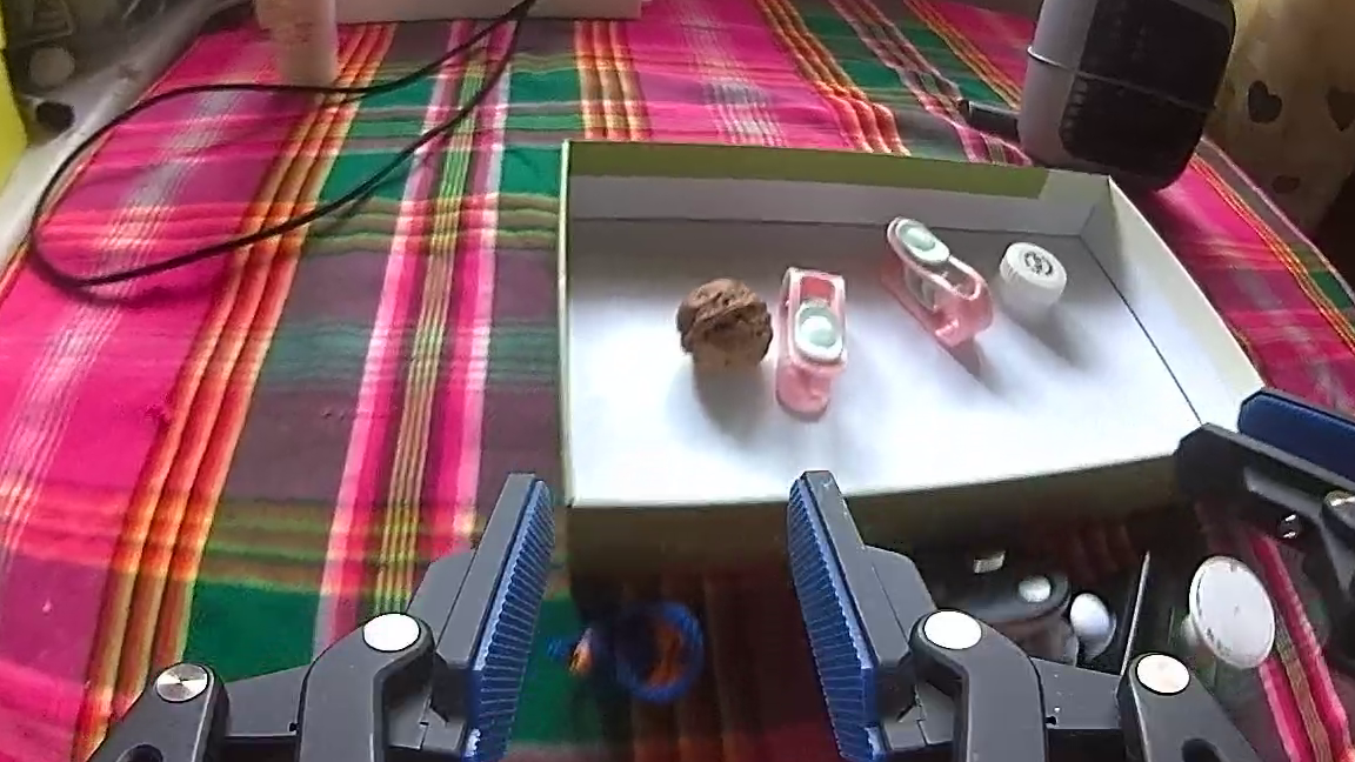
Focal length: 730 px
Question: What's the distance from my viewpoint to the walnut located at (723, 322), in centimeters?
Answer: 20.8 centimeters from the camera.

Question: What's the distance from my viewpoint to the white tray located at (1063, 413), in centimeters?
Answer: 22.4 centimeters from the camera.

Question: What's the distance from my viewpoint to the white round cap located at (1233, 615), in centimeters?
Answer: 13.6 centimeters from the camera.

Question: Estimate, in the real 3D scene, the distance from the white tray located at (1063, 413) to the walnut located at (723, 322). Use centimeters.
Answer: The distance is about 12.7 centimeters.

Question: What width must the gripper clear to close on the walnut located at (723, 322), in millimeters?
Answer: The walnut located at (723, 322): about 28 millimeters.

